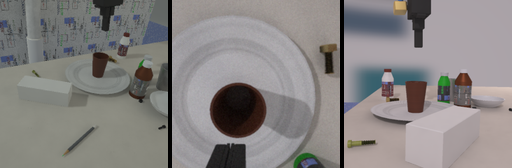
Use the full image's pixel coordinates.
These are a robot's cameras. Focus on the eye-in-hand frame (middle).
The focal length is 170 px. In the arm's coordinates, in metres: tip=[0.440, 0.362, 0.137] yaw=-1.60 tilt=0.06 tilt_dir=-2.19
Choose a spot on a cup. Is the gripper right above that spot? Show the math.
Cup: at (238, 110)
Spot straight below the gripper: (236, 99)
Error right in the image ≈ 0.002 m
Error up in the image ≈ -0.017 m
Image right, in the arm's axes = (cos(yaw), sin(yaw)) = (cos(-1.60), sin(-1.60)) = (-0.029, -1.000)
Image up, in the arm's axes = (-sin(yaw), cos(yaw)) = (1.000, -0.029)
Move = error right × image right + error up × image up = 0.002 × (-0.029, -1.000) + (-0.017) × (1.000, -0.029) = (-0.017, -0.002) m
Target = tip + move = (0.440, 0.362) + (-0.017, -0.002) = (0.423, 0.360) m
Distance to move = √((-0.017)² + (-0.002)²) = 0.017 m
Lined up (within 0.02 m)? 0.017 < 0.02, so yes
